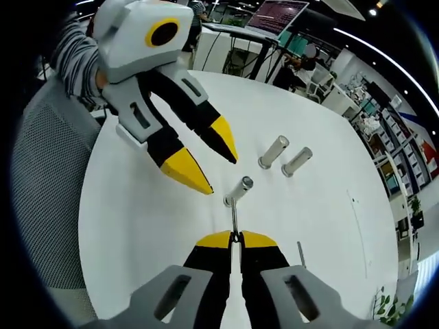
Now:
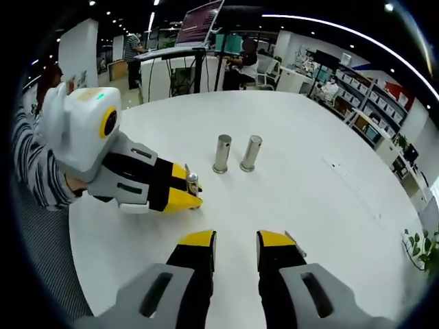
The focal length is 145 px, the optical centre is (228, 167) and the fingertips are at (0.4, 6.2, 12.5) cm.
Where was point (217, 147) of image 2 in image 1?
[273, 144]
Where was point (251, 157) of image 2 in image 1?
[295, 165]
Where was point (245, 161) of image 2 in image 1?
[288, 166]
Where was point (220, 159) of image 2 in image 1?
[269, 155]
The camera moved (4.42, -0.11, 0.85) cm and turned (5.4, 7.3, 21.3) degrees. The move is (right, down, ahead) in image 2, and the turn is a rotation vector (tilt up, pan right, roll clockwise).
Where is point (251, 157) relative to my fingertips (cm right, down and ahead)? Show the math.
Same point in image 1: (295, 165)
Lens distortion: too large to triangulate
Depth by eye ≈ 23.6 cm
Right of the camera = (x - centre x) · depth / focal length = (251 - 228) · 23.6 / 145 = 3.7 cm
Down from the camera = (y - centre y) · depth / focal length = (157 - 167) · 23.6 / 145 = -1.6 cm
From the fingertips = (right, down, depth) - fingertips = (3.7, -1.6, 23.6) - (0.4, 6.2, 12.5) = (3.3, -7.8, 11.1) cm
Would closing now pinch that exact spot? no
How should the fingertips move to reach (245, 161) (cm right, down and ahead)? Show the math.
Same point in image 1: (288, 166)
Lens distortion: too large to triangulate
Depth by eye ≈ 24.7 cm
Right of the camera = (x - centre x) · depth / focal length = (245 - 228) · 24.7 / 145 = 2.9 cm
Down from the camera = (y - centre y) · depth / focal length = (161 - 167) · 24.7 / 145 = -1.0 cm
From the fingertips = (right, down, depth) - fingertips = (2.9, -1.0, 24.7) - (0.4, 6.2, 12.5) = (2.5, -7.2, 12.2) cm
Would closing now pinch that exact spot? no
